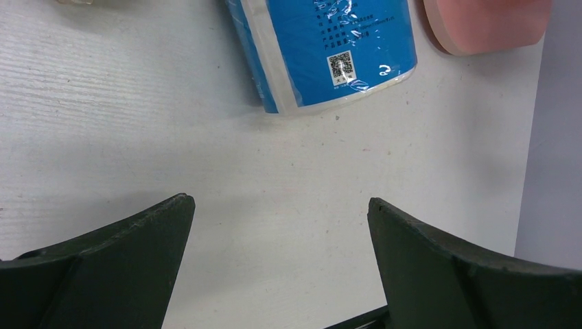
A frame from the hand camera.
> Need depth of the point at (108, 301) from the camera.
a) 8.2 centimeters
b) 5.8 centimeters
a) 8.2 centimeters
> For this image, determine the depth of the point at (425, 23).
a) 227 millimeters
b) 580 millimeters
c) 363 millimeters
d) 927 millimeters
c) 363 millimeters
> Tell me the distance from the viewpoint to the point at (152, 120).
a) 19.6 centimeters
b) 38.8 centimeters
a) 19.6 centimeters
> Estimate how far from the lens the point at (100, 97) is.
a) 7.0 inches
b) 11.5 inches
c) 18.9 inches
a) 7.0 inches
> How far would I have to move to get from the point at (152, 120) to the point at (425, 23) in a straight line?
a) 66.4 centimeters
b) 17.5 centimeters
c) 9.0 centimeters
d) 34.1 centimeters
d) 34.1 centimeters
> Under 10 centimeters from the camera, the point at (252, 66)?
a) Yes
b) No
b) No
